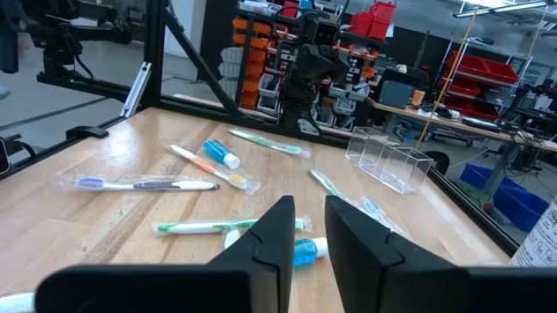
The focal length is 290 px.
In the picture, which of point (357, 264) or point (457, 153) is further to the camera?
point (457, 153)

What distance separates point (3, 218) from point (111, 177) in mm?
123

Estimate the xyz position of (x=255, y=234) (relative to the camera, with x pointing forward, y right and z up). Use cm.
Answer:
(7.2, -0.6, -2.0)

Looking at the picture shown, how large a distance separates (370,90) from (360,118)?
261 millimetres

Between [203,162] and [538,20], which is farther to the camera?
[538,20]

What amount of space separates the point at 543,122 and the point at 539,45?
2601mm

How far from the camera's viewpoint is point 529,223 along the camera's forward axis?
7.961 feet

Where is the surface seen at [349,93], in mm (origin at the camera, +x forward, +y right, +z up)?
(2252, 559, 502)

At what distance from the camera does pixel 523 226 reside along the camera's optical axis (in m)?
2.458

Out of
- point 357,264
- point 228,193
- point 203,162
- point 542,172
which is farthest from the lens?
point 542,172

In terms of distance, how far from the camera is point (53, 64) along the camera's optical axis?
2.291 ft

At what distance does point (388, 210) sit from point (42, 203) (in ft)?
1.624

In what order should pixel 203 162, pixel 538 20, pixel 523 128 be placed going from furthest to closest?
pixel 538 20 → pixel 523 128 → pixel 203 162

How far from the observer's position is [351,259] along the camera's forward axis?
7.7 centimetres

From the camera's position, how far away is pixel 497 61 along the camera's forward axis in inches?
175.64

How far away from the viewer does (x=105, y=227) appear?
311 millimetres

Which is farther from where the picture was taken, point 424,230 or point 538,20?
point 538,20

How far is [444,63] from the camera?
177.31 inches

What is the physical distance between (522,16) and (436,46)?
4.505 ft

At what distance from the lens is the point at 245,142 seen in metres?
0.650

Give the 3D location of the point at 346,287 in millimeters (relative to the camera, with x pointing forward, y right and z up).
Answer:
(81, 20, -38)

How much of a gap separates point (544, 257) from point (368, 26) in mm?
2253

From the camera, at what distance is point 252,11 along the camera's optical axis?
8.296ft
